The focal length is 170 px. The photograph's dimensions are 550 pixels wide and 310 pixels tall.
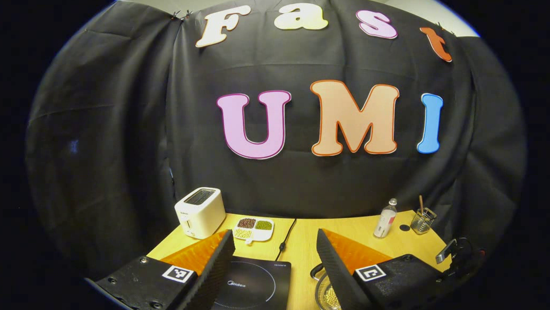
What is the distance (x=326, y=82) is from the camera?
54.5cm

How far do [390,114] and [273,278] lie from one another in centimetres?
72.4

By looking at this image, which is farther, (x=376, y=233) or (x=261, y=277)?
(x=376, y=233)

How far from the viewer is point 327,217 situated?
0.71 metres

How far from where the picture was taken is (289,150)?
2.119 ft

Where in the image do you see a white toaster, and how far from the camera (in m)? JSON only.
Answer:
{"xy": [200, 212], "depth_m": 0.539}

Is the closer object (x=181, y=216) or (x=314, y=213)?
(x=181, y=216)

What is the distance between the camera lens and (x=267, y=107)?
0.63m

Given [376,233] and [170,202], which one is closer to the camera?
[376,233]

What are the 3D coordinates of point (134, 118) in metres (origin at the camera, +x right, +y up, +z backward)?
(-0.662, 0.198, -0.578)

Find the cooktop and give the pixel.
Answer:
(253,286)

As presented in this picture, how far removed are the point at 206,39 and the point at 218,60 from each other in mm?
222

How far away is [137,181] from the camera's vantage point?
0.62 meters

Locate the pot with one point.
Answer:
(328, 300)

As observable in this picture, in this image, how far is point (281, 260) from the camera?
1.528ft

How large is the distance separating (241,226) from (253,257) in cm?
18.3

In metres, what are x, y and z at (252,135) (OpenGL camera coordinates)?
(-0.091, 0.090, -0.676)

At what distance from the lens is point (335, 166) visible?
624 mm

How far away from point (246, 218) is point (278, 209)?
0.515 feet

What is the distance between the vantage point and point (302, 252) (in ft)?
1.64
